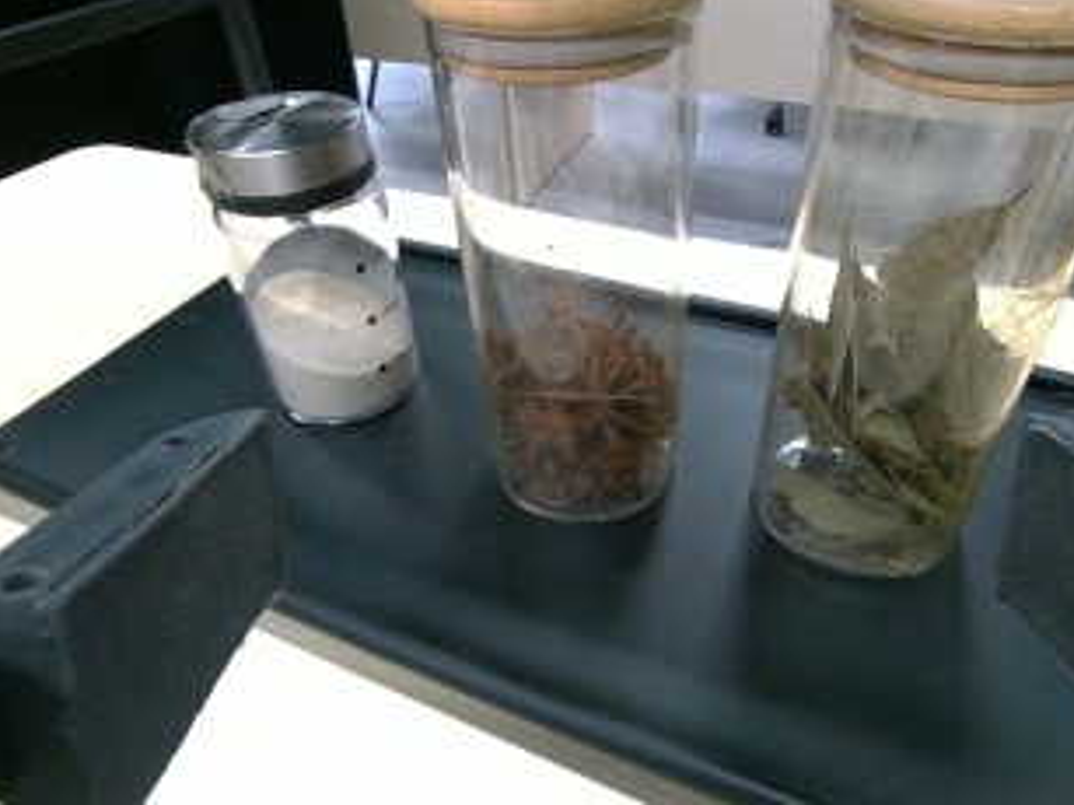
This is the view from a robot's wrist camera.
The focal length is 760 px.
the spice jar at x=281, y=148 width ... 5.7cm
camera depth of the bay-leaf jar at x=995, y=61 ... 13.4cm
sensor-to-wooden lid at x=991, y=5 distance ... 12.9cm
